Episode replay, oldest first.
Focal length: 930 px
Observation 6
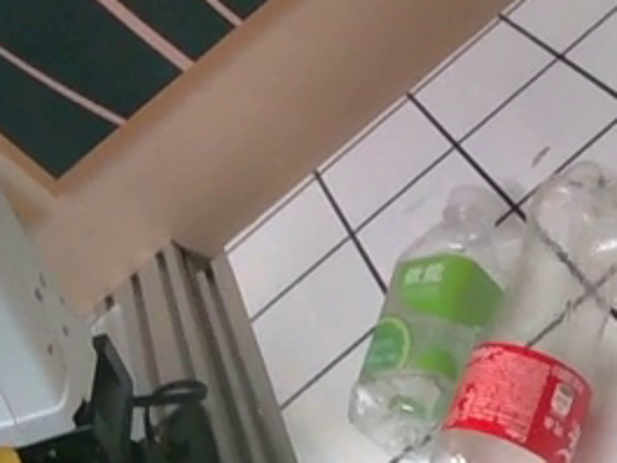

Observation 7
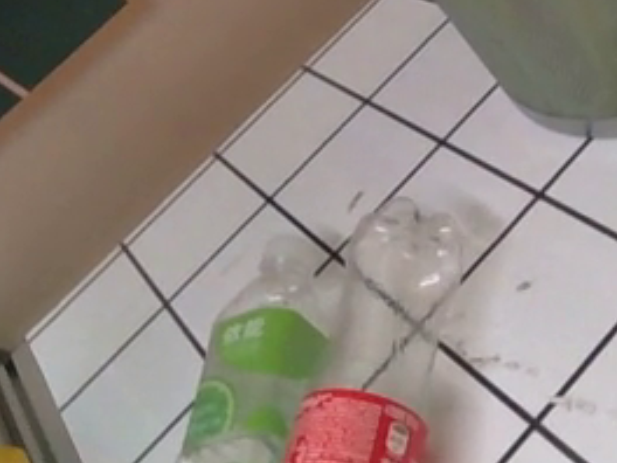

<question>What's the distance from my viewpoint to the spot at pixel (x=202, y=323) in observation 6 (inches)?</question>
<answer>29.0</answer>
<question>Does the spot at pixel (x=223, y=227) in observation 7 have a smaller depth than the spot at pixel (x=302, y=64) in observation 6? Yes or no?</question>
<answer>Yes.</answer>
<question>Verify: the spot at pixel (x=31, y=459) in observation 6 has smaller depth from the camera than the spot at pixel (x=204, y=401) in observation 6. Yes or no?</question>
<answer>Yes.</answer>
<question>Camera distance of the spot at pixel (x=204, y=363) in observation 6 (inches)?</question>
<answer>27.5</answer>
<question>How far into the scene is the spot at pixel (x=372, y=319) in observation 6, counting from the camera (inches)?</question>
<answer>23.9</answer>
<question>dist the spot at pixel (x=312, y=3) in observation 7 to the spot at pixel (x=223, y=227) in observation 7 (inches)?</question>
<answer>10.0</answer>
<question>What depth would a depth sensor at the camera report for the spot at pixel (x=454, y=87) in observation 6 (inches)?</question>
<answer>28.2</answer>
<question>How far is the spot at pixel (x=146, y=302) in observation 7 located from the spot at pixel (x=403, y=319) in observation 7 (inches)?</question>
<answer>9.3</answer>
